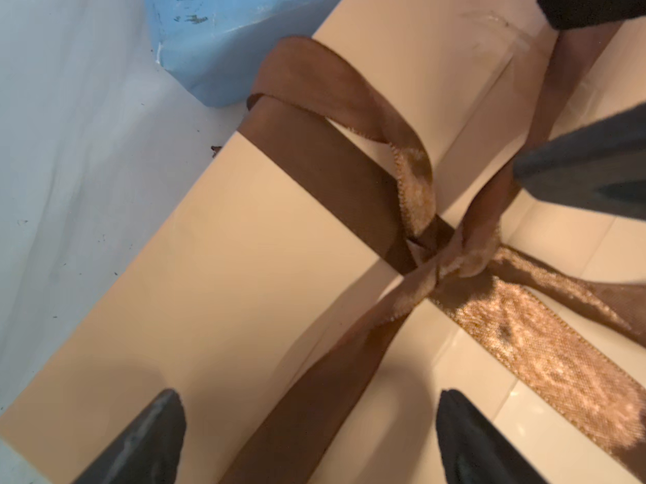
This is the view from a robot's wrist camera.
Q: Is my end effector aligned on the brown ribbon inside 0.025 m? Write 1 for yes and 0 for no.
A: 0
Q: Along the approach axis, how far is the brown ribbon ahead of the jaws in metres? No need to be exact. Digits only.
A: 0.02
